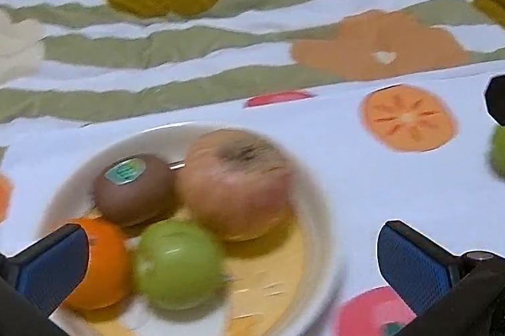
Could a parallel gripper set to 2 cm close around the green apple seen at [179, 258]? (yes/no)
No

